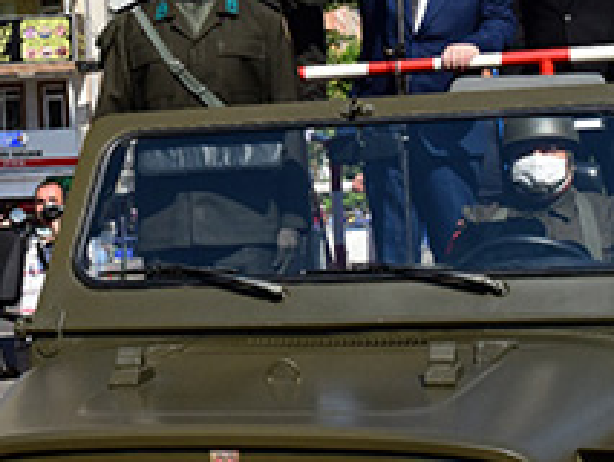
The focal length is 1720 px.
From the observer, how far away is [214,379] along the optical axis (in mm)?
3937

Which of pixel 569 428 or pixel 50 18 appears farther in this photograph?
pixel 50 18

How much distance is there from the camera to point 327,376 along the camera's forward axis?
3.93 meters

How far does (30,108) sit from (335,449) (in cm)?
5436

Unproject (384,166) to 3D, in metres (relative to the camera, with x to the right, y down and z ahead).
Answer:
(0.21, -0.17, 4.68)

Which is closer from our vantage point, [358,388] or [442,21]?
[358,388]

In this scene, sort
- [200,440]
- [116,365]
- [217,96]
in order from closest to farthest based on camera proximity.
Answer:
[200,440]
[116,365]
[217,96]

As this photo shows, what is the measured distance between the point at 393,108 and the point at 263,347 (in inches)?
33.3

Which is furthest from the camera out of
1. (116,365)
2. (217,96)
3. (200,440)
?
(217,96)

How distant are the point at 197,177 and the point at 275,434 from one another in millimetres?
1633

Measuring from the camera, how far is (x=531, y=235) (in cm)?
456

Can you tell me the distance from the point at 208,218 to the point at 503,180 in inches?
31.8

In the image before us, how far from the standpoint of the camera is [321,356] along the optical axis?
417 cm

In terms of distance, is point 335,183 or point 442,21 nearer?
point 335,183

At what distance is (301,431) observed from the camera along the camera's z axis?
3329 mm

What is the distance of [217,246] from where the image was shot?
4703 millimetres

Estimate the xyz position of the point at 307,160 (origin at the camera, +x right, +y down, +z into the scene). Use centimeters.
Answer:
(0, -20, 480)

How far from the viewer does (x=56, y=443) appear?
3429 mm

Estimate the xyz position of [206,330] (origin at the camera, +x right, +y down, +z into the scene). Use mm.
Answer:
(-259, 256, 4419)

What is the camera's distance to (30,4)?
56.7 meters

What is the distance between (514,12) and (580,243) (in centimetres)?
234

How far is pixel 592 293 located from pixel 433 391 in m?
0.77

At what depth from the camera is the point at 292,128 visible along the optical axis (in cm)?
485
